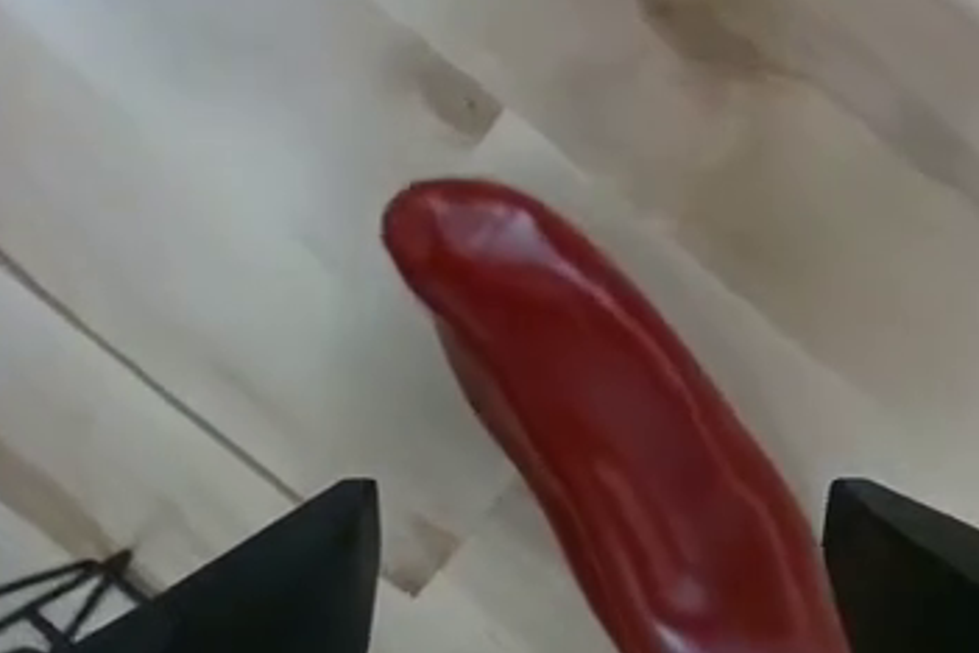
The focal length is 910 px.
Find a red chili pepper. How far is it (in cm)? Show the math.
Location: (626, 506)
Opposite edges: (562, 550), (751, 437)
Span in pixels = √((751 - 562)² + (550 - 437)²) = 220 px
True span ≈ 3.6 cm
Distance = focal length · true span / span in pixels = 910 · 3.6 / 220 = 14.9 cm
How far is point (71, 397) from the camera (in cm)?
18.4
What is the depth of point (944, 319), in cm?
15.6
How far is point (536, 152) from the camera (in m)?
0.160
